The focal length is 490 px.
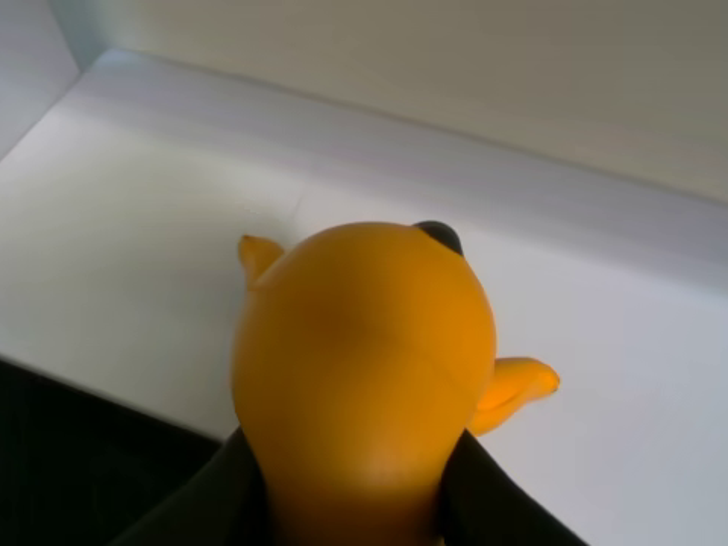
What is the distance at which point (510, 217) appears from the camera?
25.3 cm

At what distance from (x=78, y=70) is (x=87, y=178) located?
0.277 feet

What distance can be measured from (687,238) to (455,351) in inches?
9.09

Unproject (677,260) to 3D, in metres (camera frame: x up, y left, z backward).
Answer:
(0.006, -0.150, -0.249)

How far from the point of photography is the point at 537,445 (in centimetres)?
19.6

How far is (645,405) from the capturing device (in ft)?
0.69

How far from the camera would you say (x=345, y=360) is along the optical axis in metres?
0.07

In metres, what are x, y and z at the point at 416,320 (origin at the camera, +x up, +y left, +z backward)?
(-0.007, -0.008, -0.078)

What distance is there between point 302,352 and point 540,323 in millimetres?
173

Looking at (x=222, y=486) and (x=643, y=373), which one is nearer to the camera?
(x=222, y=486)

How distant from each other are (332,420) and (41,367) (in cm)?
17.6

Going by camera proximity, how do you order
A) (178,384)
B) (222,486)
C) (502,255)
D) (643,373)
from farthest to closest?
(502,255) > (643,373) > (178,384) > (222,486)

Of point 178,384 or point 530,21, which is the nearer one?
point 178,384

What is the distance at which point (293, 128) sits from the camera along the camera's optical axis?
27.3 centimetres

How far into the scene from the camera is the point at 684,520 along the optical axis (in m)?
0.19

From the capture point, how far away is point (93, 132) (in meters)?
0.26

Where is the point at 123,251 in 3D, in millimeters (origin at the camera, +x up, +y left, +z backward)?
(10, 113, -222)

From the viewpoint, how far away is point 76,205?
23.2 centimetres

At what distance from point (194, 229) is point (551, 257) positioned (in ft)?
0.56

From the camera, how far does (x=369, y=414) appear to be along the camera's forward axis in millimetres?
70

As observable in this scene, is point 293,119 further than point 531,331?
Yes

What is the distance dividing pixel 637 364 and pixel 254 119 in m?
0.23

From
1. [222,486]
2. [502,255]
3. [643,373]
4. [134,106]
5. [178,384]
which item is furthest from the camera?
[134,106]
